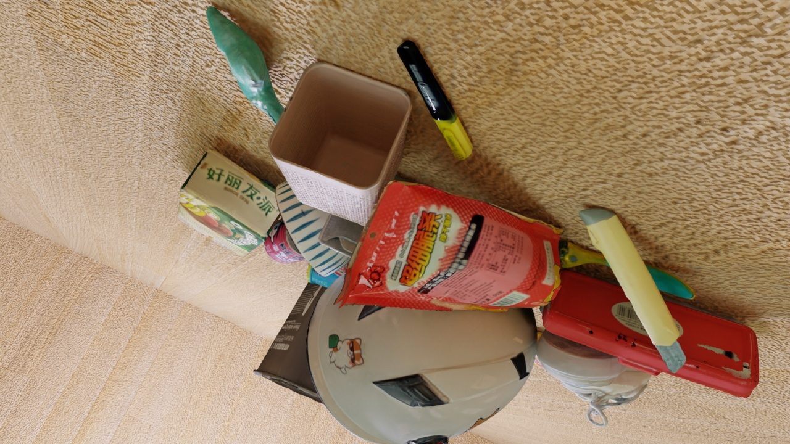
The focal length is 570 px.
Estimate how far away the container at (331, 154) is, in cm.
47.6
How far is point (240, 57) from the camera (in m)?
0.44
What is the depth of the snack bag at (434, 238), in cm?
50.0
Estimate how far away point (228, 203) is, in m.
0.73
